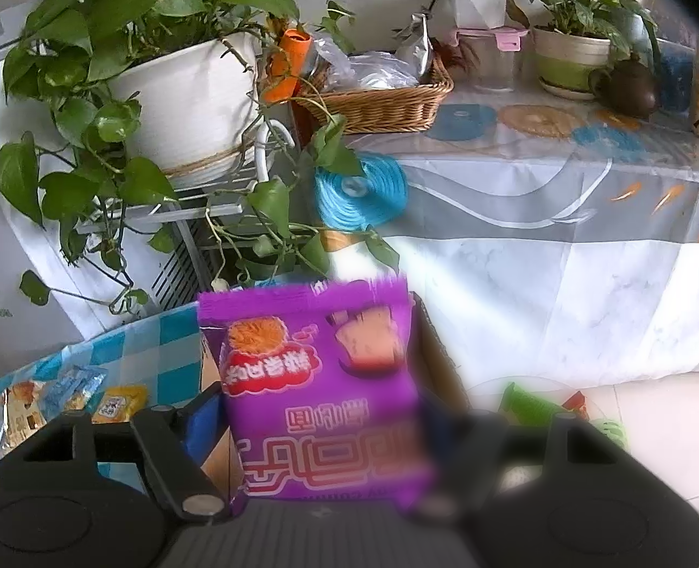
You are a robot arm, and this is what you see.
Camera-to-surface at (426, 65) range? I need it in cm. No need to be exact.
48
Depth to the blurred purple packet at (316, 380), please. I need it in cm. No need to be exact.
12
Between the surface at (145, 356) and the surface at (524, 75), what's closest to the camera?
surface at (145, 356)
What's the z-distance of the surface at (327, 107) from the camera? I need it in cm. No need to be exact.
44
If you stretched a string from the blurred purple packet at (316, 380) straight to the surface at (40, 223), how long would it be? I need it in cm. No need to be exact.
34
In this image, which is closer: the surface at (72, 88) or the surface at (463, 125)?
surface at (72, 88)
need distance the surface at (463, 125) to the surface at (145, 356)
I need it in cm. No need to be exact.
49
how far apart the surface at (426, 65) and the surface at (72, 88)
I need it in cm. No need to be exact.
43
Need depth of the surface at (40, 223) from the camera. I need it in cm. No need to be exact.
29
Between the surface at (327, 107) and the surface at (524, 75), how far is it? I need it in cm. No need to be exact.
37
